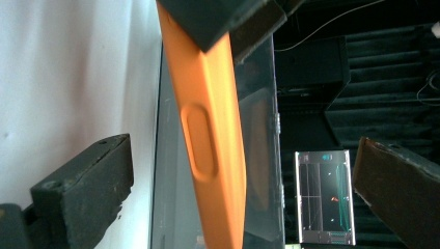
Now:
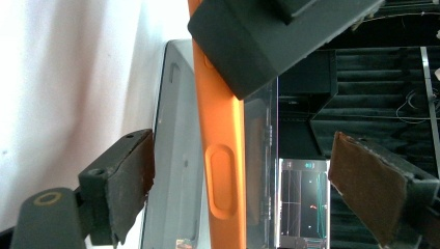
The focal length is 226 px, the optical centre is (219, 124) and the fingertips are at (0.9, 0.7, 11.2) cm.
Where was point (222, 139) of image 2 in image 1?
[195, 97]
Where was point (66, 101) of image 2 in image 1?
[64, 93]
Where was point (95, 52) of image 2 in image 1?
[89, 43]
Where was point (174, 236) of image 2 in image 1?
[191, 231]
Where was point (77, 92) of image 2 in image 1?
[74, 83]
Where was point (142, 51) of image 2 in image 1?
[138, 42]
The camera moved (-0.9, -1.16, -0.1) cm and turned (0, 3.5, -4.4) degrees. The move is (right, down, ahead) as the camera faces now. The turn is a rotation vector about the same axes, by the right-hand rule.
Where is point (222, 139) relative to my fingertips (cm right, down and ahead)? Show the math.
Same point in image 1: (195, 97)
Lens distortion: small
Without the rotation = (195, 97) rotated by (0, -3.5, 4.4) degrees = (183, 94)
Disparity in y = 94 − 139 = -45 px
Pixels from centre = 94 − 124 = -30 px
Depth = (focal length × move down − pixels from centre × move ahead) ÷ disparity = (226 × (-1.16) − (-30) × (-0.1)) ÷ (-45) = (-262.16 − 3) ÷ (-45) = -265.16 ÷ (-45) = 5.9 cm
Right of the camera = (x − centre x) × depth ÷ focal length = (222 − 219) × 5.9 ÷ 226 = 0.1 cm
Down from the camera = (y − centre y) × depth ÷ focal length = (139 − 124) × 5.9 ÷ 226 = 0.4 cm
Offset = (right, down, depth) − fingertips = (0.1, 0.4, 5.9) − (0.9, 0.7, 11.2) = (-0.8, -0.3, -5.3) cm
Between the fingers? no
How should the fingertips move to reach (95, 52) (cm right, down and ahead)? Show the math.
Same point in image 1: (89, 43)
Lens distortion: small
Without the rotation = (89, 43) rotated by (0, -3.5, 4.4) degrees = (77, 29)
Disparity in y = 29 − 52 = -23 px
Pixels from centre = 29 − 124 = -95 px
Depth = (focal length × move down − pixels from centre × move ahead) ÷ disparity = (226 × (-1.16) − (-95) × (-0.1)) ÷ (-23) = (-262.16 − 9.5) ÷ (-23) = -271.66 ÷ (-23) = 11.8 cm
Right of the camera = (x − centre x) × depth ÷ focal length = (95 − 219) × 11.8 ÷ 226 = -6.5 cm
Down from the camera = (y − centre y) × depth ÷ focal length = (52 − 124) × 11.8 ÷ 226 = -3.8 cm
Offset = (right, down, depth) − fingertips = (-6.5, -3.8, 11.8) − (0.9, 0.7, 11.2) = (-7.4, -4.5, 0.6) cm
Between the fingers? no
